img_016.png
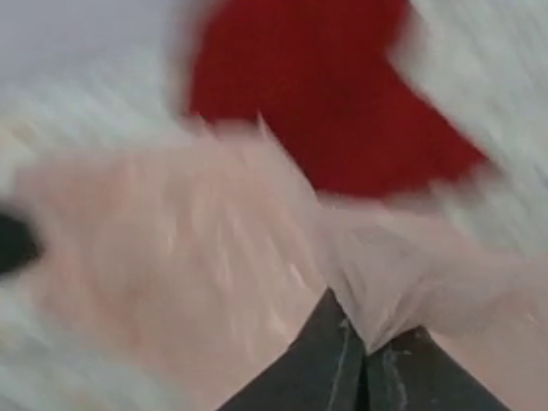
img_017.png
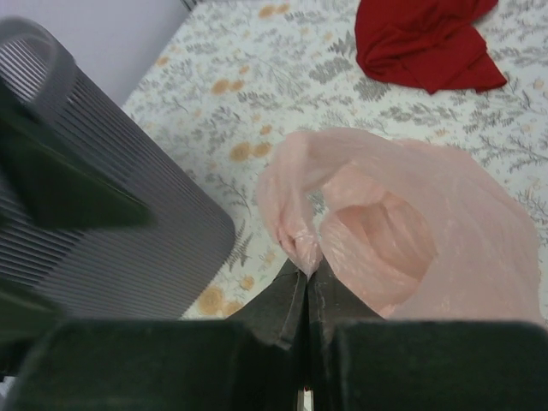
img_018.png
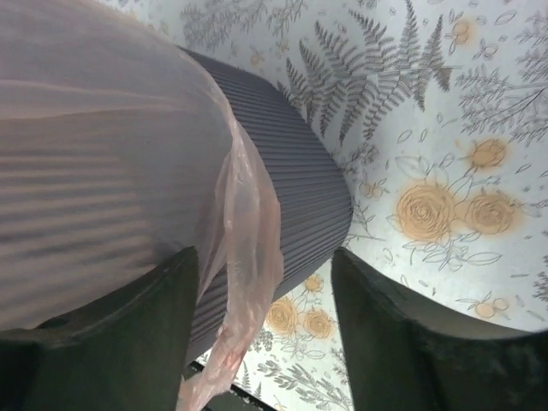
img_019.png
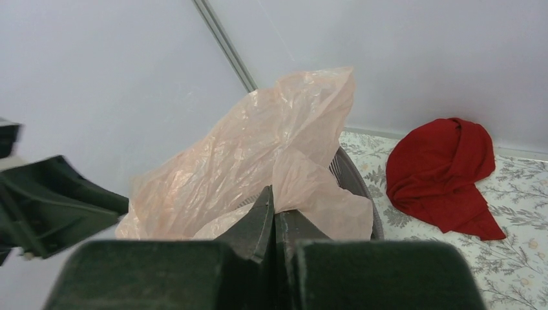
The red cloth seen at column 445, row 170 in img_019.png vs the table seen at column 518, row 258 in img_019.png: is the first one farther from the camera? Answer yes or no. Yes
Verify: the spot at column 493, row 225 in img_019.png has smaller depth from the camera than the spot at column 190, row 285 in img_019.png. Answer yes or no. No
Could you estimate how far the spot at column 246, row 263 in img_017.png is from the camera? 0.497 m
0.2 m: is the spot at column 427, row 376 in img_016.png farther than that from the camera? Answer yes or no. No
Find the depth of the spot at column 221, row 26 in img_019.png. 0.829 m
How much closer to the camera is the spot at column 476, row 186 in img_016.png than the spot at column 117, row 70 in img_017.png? 0.272 m
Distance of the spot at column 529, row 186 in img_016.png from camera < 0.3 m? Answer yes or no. No
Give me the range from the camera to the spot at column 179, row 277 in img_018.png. 0.115 m
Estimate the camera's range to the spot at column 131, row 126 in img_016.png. 0.764 m
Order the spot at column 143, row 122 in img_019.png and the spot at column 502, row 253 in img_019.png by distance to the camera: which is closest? The spot at column 502, row 253 in img_019.png
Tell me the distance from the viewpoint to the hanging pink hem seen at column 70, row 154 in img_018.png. 0.118 m
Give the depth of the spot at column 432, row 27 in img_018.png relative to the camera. 0.253 m
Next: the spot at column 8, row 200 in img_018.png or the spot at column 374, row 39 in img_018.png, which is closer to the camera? The spot at column 8, row 200 in img_018.png
